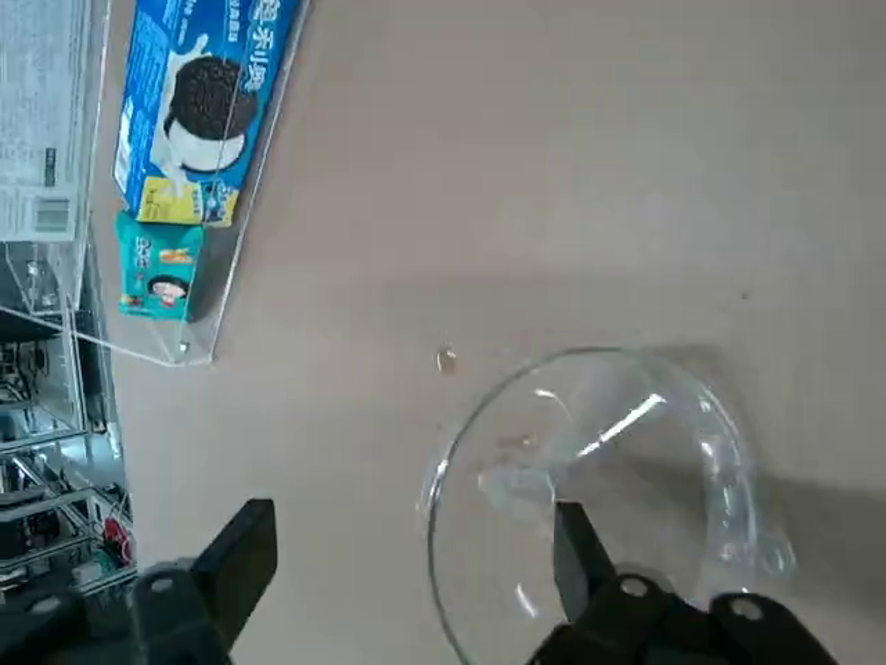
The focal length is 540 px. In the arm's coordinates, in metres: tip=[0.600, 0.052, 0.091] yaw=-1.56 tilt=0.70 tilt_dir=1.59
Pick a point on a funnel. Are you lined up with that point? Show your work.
Funnel: pixel (595, 498)
Where the gripper would land if it went straight down: (573, 438)
Error right in the image ~ 0.011 m
Error up in the image ~ -0.023 m
Image right, in the arm's axes = (cos(yaw), sin(yaw)) = (cos(-1.56), sin(-1.56)) = (0.011, -1.000)
Image up, in the arm's axes = (-sin(yaw), cos(yaw)) = (1.000, 0.011)
Move = error right * image right + error up * image up = 0.011 * (0.011, -1.000) + (-0.023) * (1.000, 0.011) = (-0.023, -0.011) m
New position = tip + move = (0.600, 0.052) + (-0.023, -0.011) = (0.577, 0.041) m
Length of the move = sqrt((-0.023)**2 + (-0.011)**2) = 0.025 m
Lined up (within 0.02 m)? 0.025 >= 0.02, so no
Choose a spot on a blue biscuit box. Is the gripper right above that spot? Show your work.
Blue biscuit box: pixel (208, 111)
Where the gripper would land if it went straight down: (573, 438)
Error right in the image ~ -0.223 m
Error up in the image ~ 0.165 m
Image right, in the arm's axes = (cos(yaw), sin(yaw)) = (cos(-1.56), sin(-1.56)) = (0.011, -1.000)
Image up, in the arm's axes = (-sin(yaw), cos(yaw)) = (1.000, 0.011)
Move = error right * image right + error up * image up = -0.223 * (0.011, -1.000) + 0.165 * (1.000, 0.011) = (0.163, 0.225) m
New position = tip + move = (0.600, 0.052) + (0.163, 0.225) = (0.763, 0.277) m
Length of the move = sqrt(0.163**2 + 0.225**2) = 0.278 m
Lined up (within 0.02 m)? 0.278 >= 0.02, so no
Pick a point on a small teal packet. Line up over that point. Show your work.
Small teal packet: pixel (161, 268)
Where the gripper would land if it went straight down: (573, 438)
Error right in the image ~ -0.296 m
Error up in the image ~ 0.073 m
Image right, in the arm's axes = (cos(yaw), sin(yaw)) = (cos(-1.56), sin(-1.56)) = (0.011, -1.000)
Image up, in the arm's axes = (-sin(yaw), cos(yaw)) = (1.000, 0.011)
Move = error right * image right + error up * image up = -0.296 * (0.011, -1.000) + 0.073 * (1.000, 0.011) = (0.070, 0.297) m
New position = tip + move = (0.600, 0.052) + (0.070, 0.297) = (0.670, 0.349) m
Length of the move = sqrt(0.070**2 + 0.297**2) = 0.305 m
Lined up before moving (within 0.02 m)? 0.305 >= 0.02, so no
